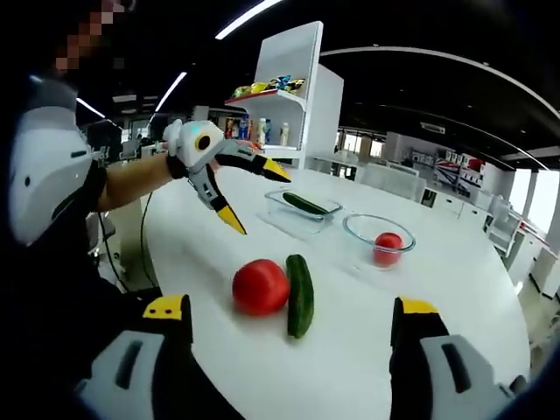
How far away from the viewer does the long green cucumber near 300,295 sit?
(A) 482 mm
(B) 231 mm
B
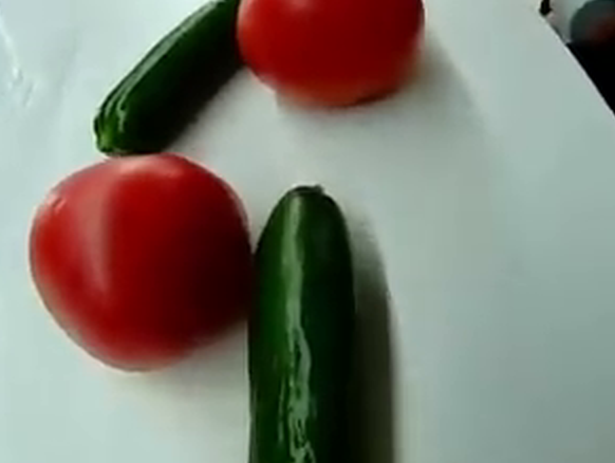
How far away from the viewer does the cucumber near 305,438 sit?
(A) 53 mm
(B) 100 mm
B
